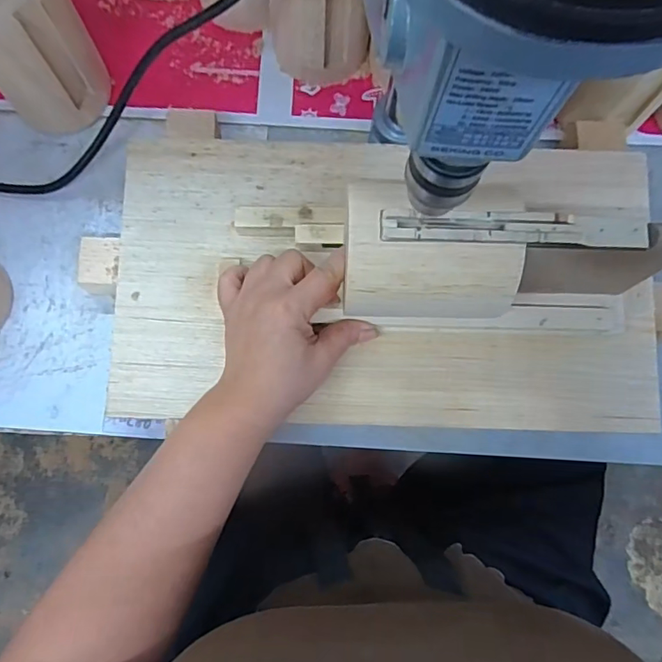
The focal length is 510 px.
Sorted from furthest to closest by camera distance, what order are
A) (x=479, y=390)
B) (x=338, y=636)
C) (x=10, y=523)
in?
(x=10, y=523) > (x=479, y=390) > (x=338, y=636)

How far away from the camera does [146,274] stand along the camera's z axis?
1.226 feet

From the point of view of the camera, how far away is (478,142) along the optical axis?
0.625ft

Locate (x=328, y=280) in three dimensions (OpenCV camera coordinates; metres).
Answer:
(-0.002, -0.028, 0.319)

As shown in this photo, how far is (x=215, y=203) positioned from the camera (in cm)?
39.1

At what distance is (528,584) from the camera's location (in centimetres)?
40.9

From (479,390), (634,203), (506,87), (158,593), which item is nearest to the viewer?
(506,87)

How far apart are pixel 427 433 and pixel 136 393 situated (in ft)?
0.707

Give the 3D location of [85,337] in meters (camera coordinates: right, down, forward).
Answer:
(-0.190, 0.008, 0.392)

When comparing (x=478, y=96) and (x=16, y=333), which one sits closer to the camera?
(x=478, y=96)

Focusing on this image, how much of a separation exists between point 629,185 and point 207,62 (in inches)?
13.72

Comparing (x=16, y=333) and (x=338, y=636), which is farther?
(x=16, y=333)

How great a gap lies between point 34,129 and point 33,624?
1.255 feet

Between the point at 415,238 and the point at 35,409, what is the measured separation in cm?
30.4

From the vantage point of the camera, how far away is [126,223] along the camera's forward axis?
1.264 feet

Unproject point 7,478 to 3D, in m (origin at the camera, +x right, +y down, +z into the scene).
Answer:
(-0.665, 0.308, 0.997)

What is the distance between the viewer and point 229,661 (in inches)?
7.79

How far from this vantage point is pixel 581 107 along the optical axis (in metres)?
0.419

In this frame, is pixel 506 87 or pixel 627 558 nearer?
pixel 506 87

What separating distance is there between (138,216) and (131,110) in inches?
4.23

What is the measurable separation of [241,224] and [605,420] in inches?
11.57

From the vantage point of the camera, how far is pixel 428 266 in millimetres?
297

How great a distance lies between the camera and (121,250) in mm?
380
